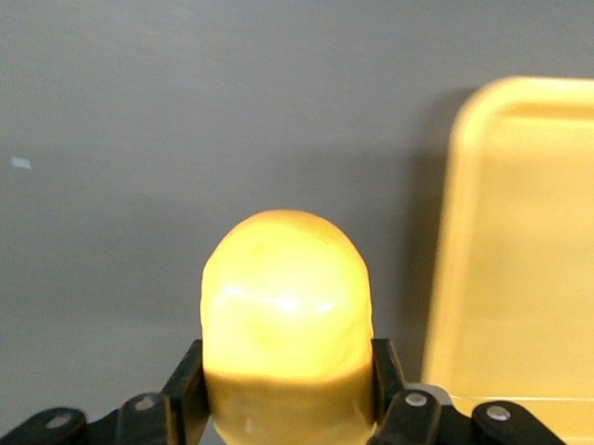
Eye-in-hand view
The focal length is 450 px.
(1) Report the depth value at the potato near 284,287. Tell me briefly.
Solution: That's 13.2 centimeters.
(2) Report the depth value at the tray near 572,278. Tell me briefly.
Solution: That's 30.3 centimeters.
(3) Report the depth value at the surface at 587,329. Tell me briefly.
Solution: That's 31.5 centimeters.
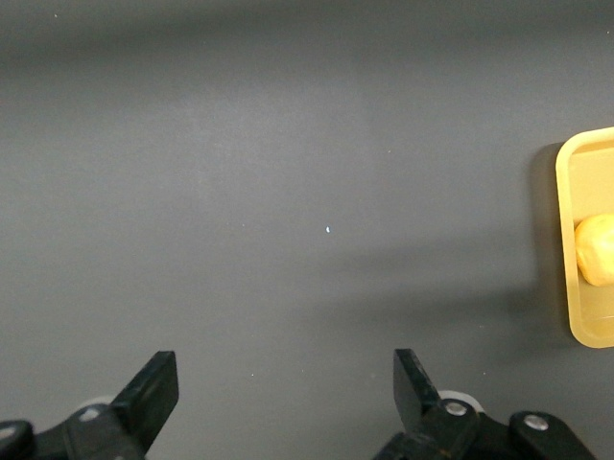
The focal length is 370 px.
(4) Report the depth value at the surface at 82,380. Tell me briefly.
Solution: That's 50.2 centimeters.
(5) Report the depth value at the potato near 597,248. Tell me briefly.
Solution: That's 41.7 centimeters.
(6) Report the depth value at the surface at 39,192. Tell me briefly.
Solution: That's 47.2 centimeters.
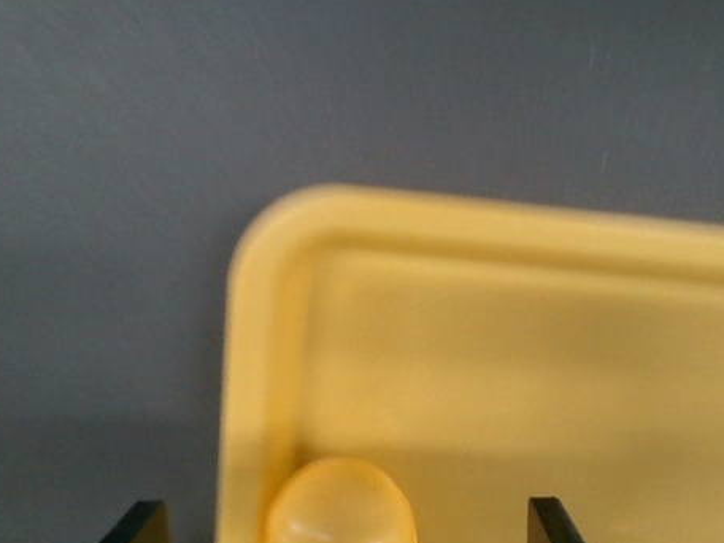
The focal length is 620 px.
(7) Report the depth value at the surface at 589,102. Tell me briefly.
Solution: That's 23.2 centimeters.
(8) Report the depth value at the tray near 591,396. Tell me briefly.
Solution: That's 24.7 centimeters.
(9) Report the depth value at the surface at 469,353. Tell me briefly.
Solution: That's 24.4 centimeters.
